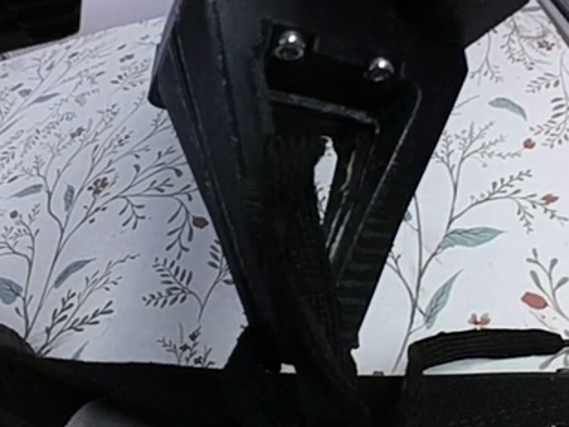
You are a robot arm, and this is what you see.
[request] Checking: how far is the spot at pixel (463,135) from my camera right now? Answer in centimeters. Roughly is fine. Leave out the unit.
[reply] 27
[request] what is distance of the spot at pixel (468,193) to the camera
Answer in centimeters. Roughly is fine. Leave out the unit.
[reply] 24
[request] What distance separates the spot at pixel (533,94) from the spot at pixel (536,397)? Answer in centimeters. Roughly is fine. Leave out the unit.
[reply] 22
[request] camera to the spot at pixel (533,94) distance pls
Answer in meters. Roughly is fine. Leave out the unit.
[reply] 0.28
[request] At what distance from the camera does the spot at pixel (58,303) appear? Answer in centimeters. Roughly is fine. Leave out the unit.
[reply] 25
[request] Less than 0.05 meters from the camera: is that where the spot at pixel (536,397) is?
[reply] no
